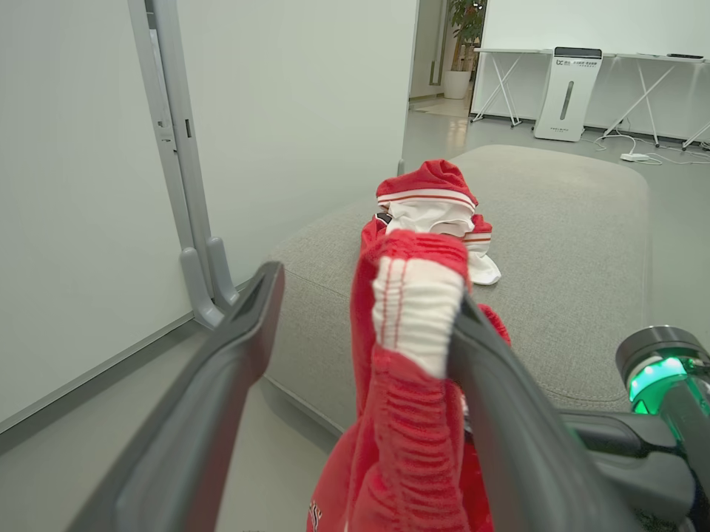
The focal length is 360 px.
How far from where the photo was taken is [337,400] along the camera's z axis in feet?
1.698

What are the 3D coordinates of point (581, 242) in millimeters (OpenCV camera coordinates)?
(356, -37, 573)

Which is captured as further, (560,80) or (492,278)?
(560,80)

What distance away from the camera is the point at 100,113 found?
0.555 meters

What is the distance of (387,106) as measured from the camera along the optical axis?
127.2 cm

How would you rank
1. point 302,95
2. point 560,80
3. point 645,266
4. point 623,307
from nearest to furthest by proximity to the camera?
point 623,307 < point 645,266 < point 302,95 < point 560,80

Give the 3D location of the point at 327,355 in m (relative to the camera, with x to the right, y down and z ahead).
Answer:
(-0.037, 0.121, 0.497)

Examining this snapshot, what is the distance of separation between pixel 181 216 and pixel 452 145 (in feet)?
8.389

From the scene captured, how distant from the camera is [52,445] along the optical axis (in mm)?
610

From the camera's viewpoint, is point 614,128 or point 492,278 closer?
point 492,278

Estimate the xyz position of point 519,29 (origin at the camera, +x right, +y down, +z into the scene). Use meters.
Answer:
(1.480, -2.123, 3.170)

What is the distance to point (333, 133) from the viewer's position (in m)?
1.065

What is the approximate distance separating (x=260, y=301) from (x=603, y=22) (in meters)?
3.901

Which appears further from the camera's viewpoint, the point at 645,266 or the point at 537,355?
the point at 645,266

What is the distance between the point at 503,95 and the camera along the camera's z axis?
137.30 inches

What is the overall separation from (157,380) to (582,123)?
349.6 cm

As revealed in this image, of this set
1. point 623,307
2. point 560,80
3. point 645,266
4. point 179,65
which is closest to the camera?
point 623,307

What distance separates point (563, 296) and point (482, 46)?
369.3cm

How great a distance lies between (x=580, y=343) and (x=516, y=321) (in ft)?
0.215

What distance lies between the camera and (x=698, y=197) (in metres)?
1.934

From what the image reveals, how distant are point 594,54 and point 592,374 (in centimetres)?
332.2

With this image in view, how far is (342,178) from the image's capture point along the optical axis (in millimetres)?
1175

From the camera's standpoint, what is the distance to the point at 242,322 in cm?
7.8
